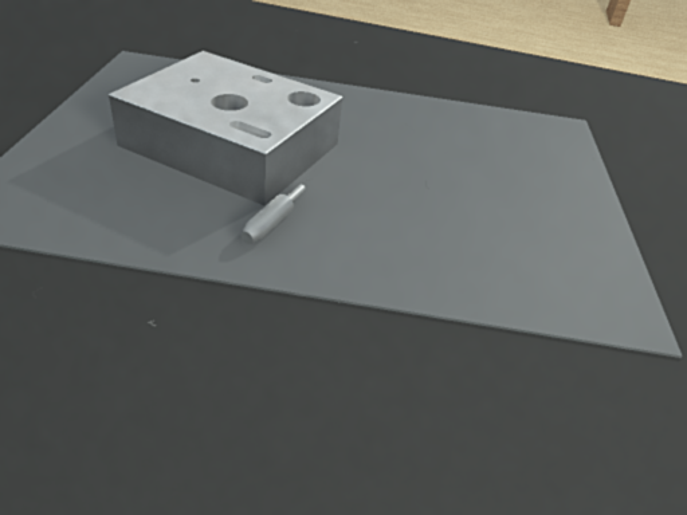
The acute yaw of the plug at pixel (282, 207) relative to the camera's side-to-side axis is 63°.
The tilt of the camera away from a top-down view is 50°.
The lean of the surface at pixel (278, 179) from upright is 0°.
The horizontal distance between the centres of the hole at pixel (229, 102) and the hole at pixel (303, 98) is 1.7 inches.
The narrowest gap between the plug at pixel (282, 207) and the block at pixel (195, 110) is 0.2 inches.
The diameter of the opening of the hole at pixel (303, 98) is 0.8 inches.
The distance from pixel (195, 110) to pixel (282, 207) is 2.9 inches.
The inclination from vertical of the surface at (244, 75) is 90°.
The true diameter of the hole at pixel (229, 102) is 0.8 inches.
